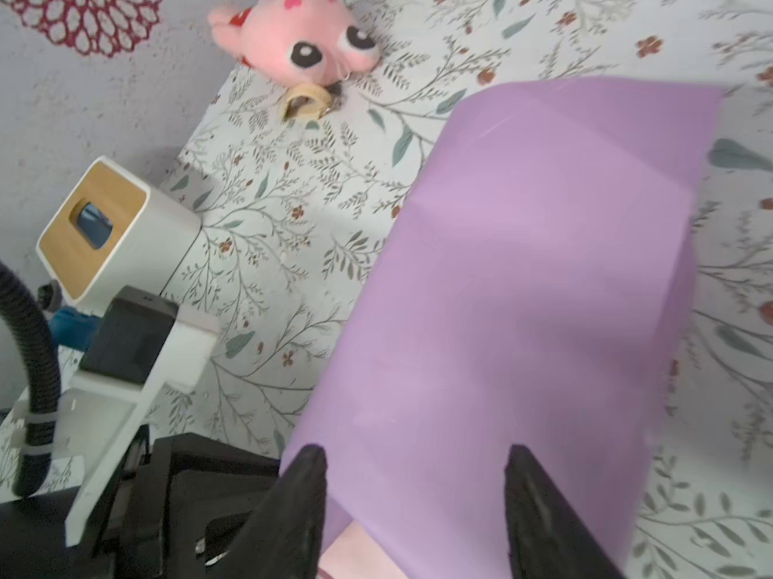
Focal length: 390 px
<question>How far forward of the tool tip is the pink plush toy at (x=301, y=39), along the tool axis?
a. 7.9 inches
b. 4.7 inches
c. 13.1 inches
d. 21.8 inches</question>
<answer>c. 13.1 inches</answer>
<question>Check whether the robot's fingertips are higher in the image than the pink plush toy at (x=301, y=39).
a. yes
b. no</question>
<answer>b. no</answer>
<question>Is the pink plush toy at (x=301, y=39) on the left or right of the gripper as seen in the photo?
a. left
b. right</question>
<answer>a. left</answer>
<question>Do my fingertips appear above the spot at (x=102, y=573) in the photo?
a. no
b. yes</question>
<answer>b. yes</answer>
